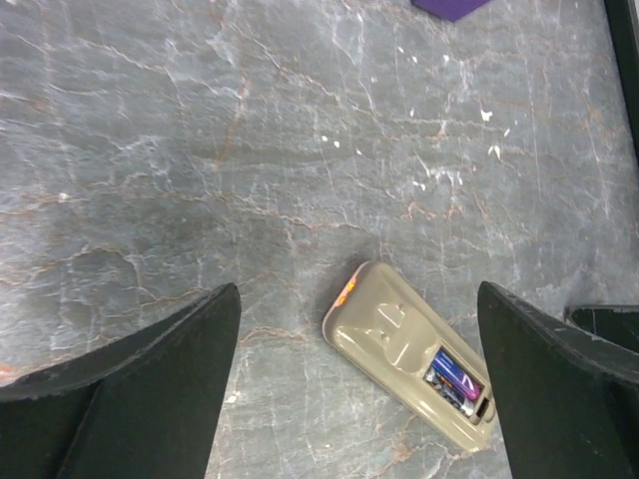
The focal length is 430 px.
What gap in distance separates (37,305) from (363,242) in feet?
0.467

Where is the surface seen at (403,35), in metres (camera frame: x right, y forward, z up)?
(0.049, 0.245, 0.118)

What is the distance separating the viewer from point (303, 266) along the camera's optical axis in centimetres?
21.3

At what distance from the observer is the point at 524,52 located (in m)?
0.295

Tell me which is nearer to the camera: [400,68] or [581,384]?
[581,384]

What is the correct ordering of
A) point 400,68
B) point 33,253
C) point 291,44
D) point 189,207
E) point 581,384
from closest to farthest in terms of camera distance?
point 581,384
point 33,253
point 189,207
point 291,44
point 400,68

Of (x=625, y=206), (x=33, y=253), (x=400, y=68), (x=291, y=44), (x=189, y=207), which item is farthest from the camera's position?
(x=625, y=206)

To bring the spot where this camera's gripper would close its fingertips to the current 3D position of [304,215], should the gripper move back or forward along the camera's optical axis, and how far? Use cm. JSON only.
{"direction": "forward", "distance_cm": 6.5}

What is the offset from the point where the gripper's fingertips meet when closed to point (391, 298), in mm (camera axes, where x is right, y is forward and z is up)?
(23, 63, -10)

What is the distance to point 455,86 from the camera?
0.863 ft

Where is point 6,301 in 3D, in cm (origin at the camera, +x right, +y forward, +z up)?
(-10.9, 16.1, -2.2)

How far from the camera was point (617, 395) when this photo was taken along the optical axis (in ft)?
0.208

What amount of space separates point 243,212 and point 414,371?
0.116 metres

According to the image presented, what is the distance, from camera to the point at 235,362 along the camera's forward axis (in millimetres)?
197

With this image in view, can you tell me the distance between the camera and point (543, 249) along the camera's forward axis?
30.1 centimetres

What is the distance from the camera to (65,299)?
16.9 centimetres

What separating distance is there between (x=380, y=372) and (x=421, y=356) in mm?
25

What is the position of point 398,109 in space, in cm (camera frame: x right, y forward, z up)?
(4.5, 24.2, 7.4)

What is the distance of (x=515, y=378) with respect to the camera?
108mm

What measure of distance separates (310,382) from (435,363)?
0.067m

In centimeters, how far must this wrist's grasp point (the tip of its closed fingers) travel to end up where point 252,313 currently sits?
7.0

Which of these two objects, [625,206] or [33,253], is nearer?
[33,253]

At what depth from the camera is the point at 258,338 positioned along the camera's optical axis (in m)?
0.202

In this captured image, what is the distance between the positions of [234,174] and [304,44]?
3.00 inches

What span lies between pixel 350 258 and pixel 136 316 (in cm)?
10.3

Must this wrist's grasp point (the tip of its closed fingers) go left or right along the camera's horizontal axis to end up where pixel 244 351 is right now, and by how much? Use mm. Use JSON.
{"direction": "left", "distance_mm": 47}
